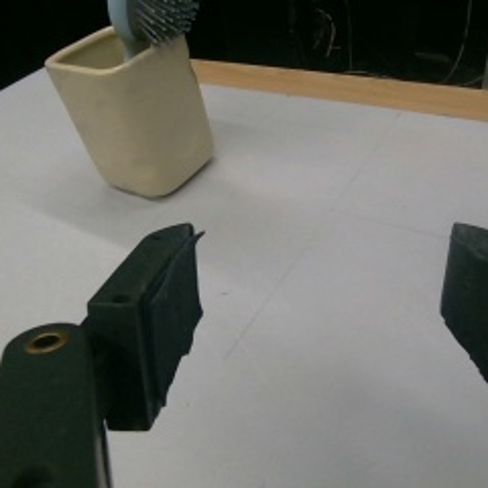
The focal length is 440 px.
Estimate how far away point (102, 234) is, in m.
0.330
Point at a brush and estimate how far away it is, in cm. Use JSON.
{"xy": [151, 21], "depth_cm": 28.1}
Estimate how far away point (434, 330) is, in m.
0.234
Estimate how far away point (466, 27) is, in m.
1.476
